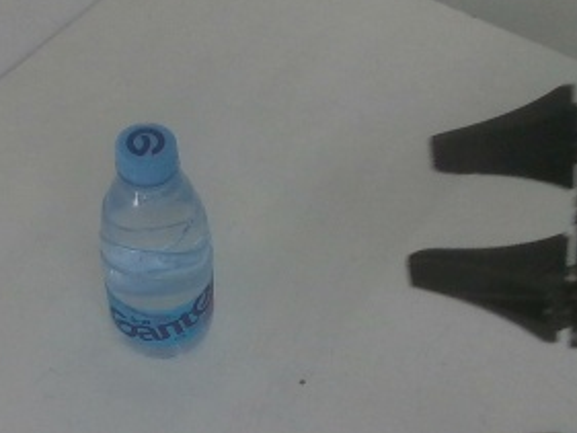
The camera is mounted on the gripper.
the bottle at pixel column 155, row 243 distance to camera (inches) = 18.9
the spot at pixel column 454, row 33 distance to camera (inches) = 30.6
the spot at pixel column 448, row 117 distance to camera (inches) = 28.2
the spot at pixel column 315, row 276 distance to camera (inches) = 24.3
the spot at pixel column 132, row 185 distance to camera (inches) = 18.3
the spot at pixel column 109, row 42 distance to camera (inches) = 30.0
